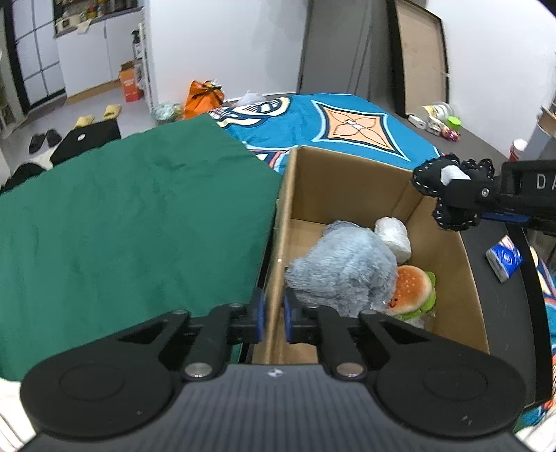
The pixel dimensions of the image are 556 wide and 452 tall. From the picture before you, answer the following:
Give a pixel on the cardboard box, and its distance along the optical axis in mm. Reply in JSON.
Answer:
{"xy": [348, 177], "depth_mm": 244}

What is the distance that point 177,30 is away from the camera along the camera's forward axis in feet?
3.012

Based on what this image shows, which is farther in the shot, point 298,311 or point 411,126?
point 411,126

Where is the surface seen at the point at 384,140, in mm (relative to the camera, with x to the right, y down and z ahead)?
(218, -179, 454)

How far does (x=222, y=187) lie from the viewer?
34.1cm

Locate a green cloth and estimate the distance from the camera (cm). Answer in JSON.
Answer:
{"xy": [132, 216], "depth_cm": 30.0}

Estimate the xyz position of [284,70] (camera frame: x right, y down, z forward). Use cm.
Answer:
(6.5, -100.2, 138.6)

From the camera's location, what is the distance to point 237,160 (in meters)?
0.380

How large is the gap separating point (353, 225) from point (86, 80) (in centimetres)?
257.4

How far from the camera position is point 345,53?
1.079 metres

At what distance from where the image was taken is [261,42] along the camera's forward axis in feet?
3.849

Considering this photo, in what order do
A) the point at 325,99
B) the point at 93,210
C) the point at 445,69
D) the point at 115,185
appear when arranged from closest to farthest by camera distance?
1. the point at 93,210
2. the point at 115,185
3. the point at 325,99
4. the point at 445,69

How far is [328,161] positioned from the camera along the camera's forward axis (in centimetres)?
23.5

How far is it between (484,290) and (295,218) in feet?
0.889

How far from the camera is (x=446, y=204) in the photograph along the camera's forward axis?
0.136 meters

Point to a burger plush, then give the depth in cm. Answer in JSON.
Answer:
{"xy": [412, 290], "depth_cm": 19.4}

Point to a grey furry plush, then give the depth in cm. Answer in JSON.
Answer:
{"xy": [342, 269], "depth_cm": 17.3}

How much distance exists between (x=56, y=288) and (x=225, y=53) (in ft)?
4.498

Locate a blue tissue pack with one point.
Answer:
(504, 259)

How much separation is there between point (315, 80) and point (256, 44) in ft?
1.389

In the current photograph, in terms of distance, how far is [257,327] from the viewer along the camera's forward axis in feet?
0.310

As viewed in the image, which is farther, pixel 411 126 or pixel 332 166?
pixel 411 126
